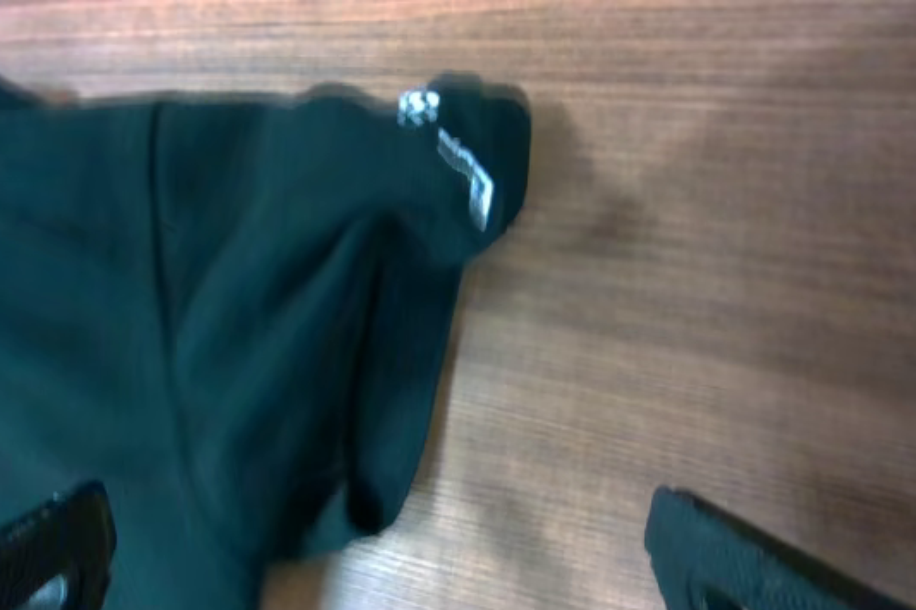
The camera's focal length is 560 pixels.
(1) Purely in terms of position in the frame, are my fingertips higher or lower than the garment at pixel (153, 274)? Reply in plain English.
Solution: In the frame, the fingertips appear lower than the garment at pixel (153, 274).
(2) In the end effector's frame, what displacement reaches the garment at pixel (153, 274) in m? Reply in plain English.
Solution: Should be 0.078 meters to the left, 0.006 meters up and 0.096 meters forward.
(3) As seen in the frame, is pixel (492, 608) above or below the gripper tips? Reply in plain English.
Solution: In the frame, pixel (492, 608) is below the gripper tips.
